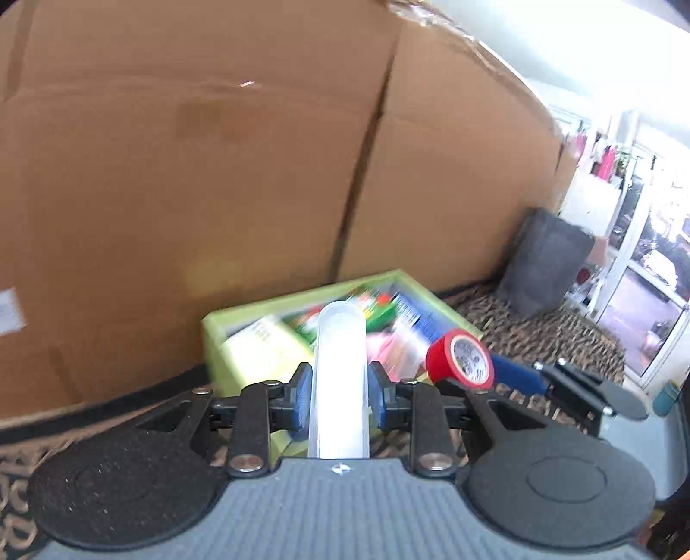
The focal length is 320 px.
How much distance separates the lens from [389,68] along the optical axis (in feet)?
0.934

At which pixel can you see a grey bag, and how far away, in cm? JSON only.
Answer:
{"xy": [544, 263], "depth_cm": 59.5}

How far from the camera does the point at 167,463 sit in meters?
0.053

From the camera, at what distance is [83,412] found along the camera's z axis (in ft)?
0.745

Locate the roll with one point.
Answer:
(459, 356)

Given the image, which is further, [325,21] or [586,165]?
[586,165]

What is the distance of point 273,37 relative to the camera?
201 millimetres

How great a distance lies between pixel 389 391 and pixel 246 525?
70 mm

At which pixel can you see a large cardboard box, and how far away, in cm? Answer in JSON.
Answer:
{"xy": [216, 172], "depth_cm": 24.7}

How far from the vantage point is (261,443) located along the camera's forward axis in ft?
0.221

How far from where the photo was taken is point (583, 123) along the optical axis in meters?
1.590

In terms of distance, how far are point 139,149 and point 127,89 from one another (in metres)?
0.050

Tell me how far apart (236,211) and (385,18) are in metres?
0.259

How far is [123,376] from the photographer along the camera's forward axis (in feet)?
0.907

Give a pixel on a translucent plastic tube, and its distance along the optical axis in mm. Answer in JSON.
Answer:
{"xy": [341, 379], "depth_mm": 127}

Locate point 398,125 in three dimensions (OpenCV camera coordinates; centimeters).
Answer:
(7.1, -19.5, 33.6)

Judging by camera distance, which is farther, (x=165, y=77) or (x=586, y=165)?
(x=586, y=165)

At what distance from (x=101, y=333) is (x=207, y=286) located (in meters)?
0.120

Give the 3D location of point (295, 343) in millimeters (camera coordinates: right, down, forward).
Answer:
(-38, 46, 281)

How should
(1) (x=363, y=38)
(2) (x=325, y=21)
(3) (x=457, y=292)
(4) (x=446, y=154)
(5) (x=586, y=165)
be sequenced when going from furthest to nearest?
(5) (x=586, y=165) → (3) (x=457, y=292) → (4) (x=446, y=154) → (1) (x=363, y=38) → (2) (x=325, y=21)

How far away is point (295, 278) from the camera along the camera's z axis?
37.8cm
